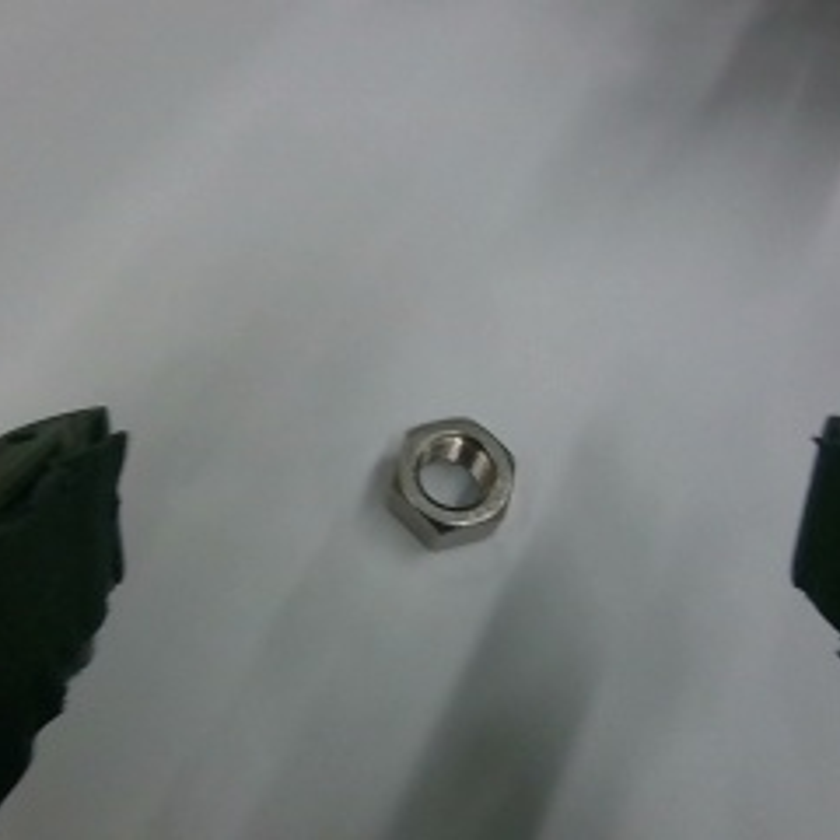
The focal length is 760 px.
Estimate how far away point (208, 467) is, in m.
0.148
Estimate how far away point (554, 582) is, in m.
0.145
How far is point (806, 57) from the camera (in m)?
0.217
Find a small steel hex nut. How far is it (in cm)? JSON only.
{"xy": [453, 442], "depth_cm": 14.6}
